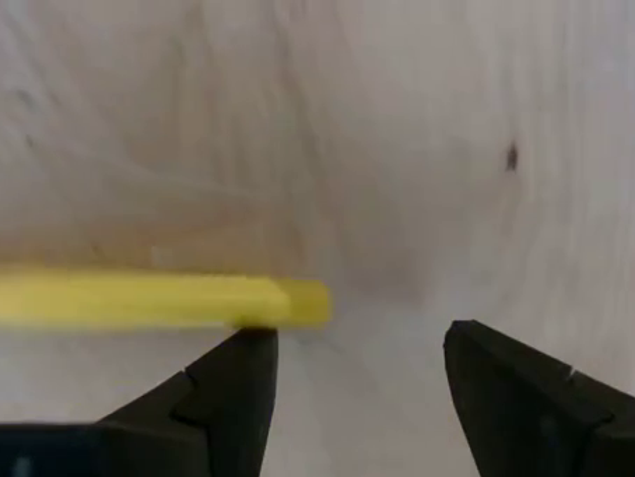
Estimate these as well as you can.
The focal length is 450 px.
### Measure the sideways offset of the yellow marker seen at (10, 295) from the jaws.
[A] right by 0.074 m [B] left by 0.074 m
[B] left by 0.074 m

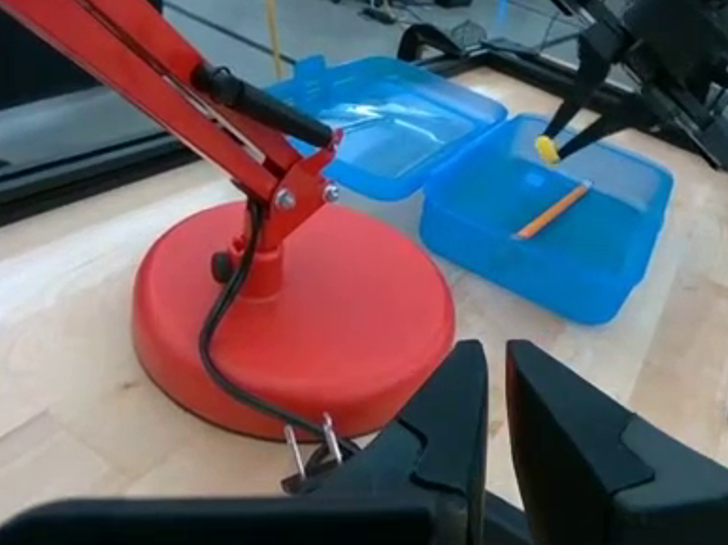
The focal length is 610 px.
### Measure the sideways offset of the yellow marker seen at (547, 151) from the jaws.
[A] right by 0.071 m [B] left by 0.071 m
[A] right by 0.071 m

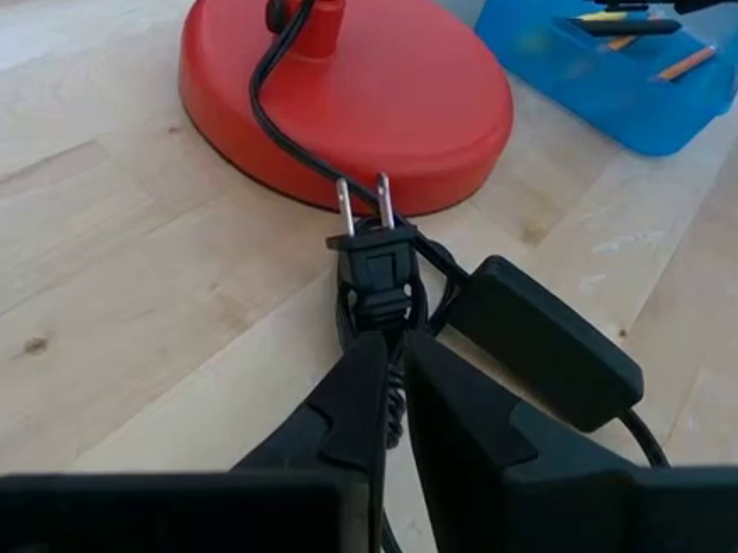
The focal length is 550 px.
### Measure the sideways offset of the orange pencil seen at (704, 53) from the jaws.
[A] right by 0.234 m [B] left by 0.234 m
[A] right by 0.234 m

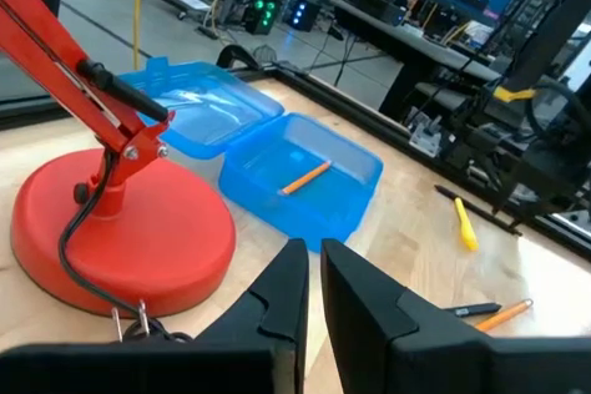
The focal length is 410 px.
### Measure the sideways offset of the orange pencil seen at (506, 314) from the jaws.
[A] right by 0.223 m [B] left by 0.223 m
[A] right by 0.223 m

